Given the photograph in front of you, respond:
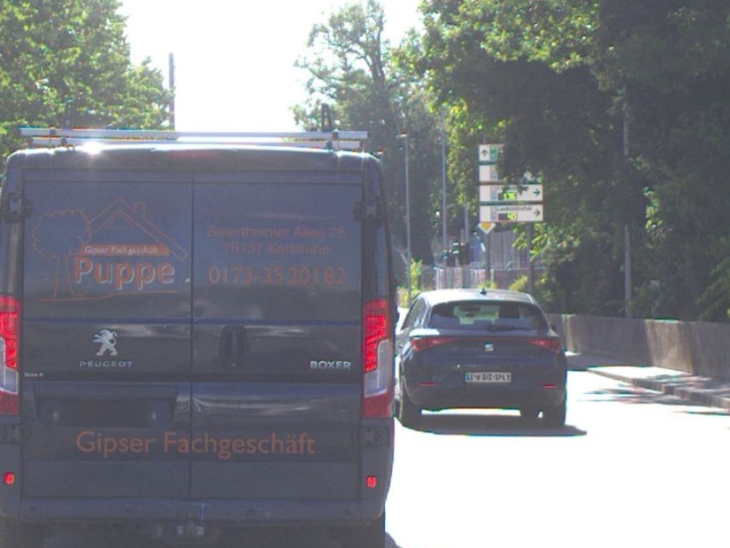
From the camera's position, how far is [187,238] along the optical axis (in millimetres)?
14451

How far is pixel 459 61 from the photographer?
70.3 metres

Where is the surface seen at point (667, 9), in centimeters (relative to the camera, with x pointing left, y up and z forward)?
(-549, 477, 5556)

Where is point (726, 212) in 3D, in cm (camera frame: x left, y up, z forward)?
(-629, 107, 5328)

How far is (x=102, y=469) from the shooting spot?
47.2 feet

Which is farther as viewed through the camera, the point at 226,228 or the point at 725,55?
the point at 725,55

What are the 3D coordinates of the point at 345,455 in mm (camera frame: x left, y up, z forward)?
(93, -862, 14488)

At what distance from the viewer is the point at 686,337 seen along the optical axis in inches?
2048

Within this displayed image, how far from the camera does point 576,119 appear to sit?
66.4 metres

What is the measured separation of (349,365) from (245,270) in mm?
678

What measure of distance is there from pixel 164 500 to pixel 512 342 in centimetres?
1662

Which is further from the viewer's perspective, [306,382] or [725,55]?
[725,55]

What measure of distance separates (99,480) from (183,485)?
0.40m

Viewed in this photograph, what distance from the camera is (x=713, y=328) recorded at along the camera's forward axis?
48.6 m

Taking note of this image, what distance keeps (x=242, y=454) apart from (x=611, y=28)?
42001mm

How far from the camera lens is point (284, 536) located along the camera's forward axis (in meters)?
14.8

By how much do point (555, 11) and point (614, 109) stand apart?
16.8 metres

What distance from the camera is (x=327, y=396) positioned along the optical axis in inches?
563

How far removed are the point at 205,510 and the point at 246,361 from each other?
729mm

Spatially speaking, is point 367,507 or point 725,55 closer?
point 367,507

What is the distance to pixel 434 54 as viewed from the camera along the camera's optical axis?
229ft
